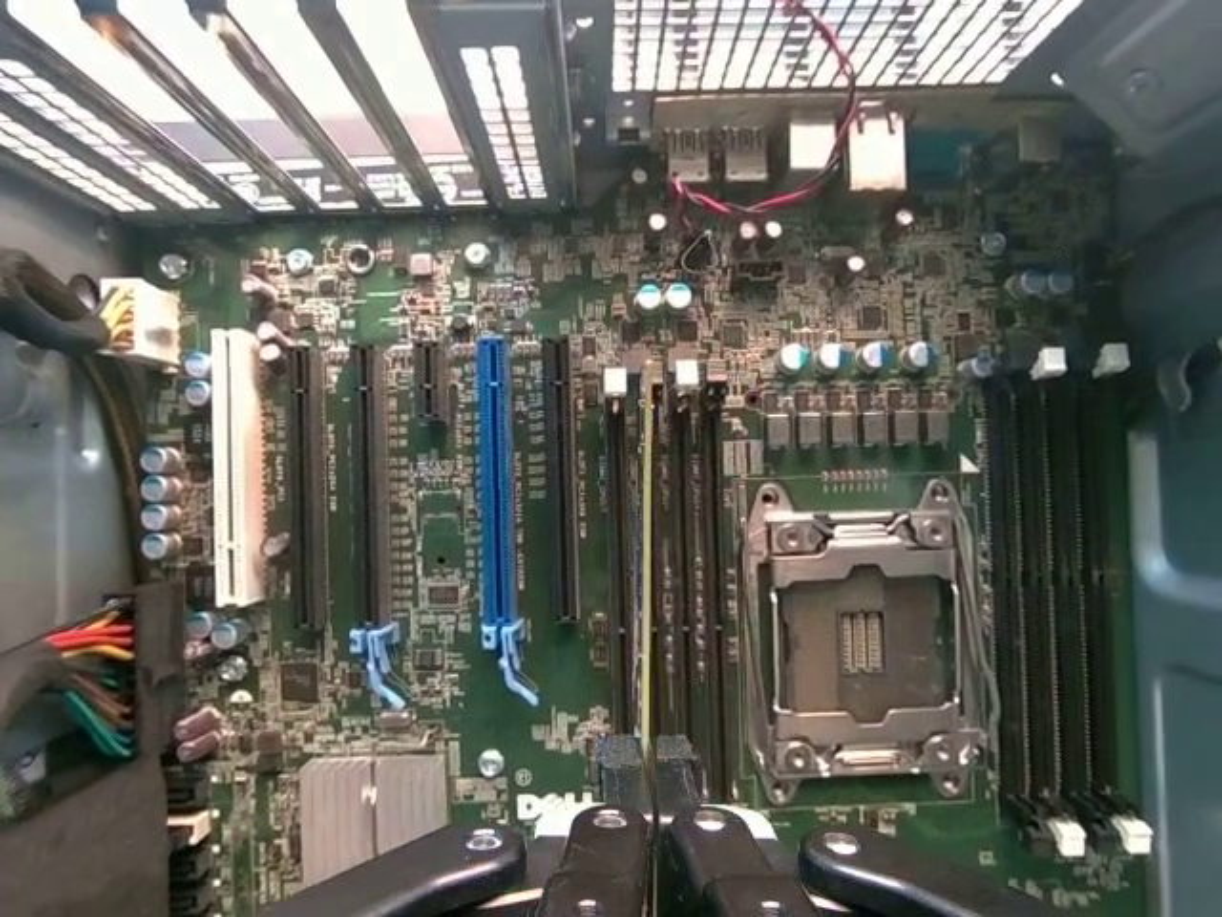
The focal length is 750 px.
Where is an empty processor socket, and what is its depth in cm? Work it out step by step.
Location: (863, 640)
Edges: (855, 510), (867, 774)
Size in pixels = sqrt((867 - 855)**2 + (774 - 510)**2) = 264 px
Actual size ~ 8.4 cm
Depth = focal length * actual size / size in pixels = 750 * 8.4 / 264 = 23.9 cm
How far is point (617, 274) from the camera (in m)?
0.248
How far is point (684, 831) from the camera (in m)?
0.097
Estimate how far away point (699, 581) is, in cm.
24.3
